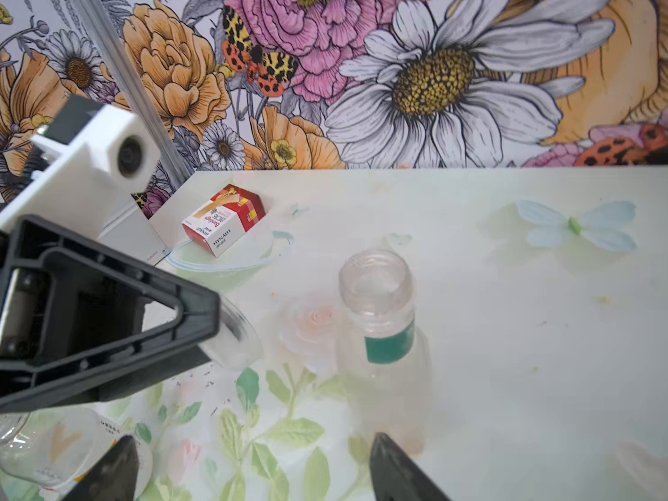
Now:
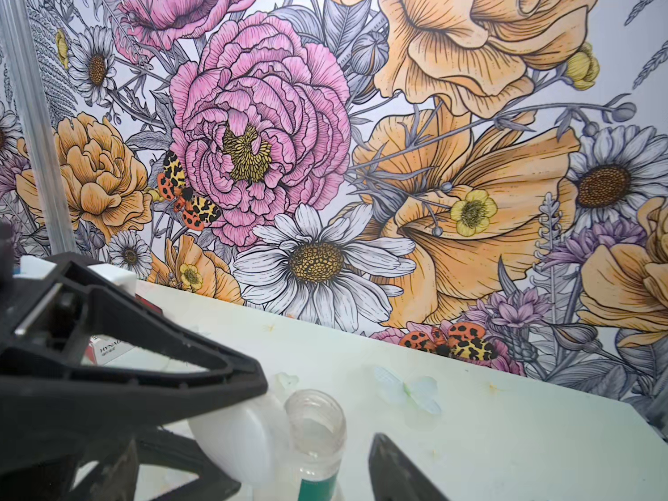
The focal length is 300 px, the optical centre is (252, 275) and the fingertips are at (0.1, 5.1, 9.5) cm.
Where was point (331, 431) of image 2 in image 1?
[390, 289]
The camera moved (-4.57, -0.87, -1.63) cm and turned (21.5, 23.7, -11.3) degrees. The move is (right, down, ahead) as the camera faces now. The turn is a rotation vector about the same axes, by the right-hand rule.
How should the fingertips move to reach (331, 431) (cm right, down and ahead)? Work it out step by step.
In image 1: (390, 289)
Lens distortion: small
Without the rotation = (390, 289) rotated by (-21.5, -23.7, 11.3) degrees = (247, 419)
Disparity in x = 247 − 331 = -84 px
Pixels from centre = 247 − 252 = -5 px
Depth = (focal length × move right − pixels from centre × move ahead) / disparity = (300 × (-4.57) − (-5) × (-1.63)) / (-84) = (-1371 − 8.15) / (-84) = -1379.15 / (-84) = 16.4 cm
Right of the camera ≈ 4.3 cm
Down from the camera ≈ 7.9 cm
From the fingertips = (right, down, depth) − fingertips = (4.3, 7.9, 16.4) − (0.1, 5.1, 9.5) = (4.2, 2.8, 6.9) cm
Would closing now pinch that exact spot? no
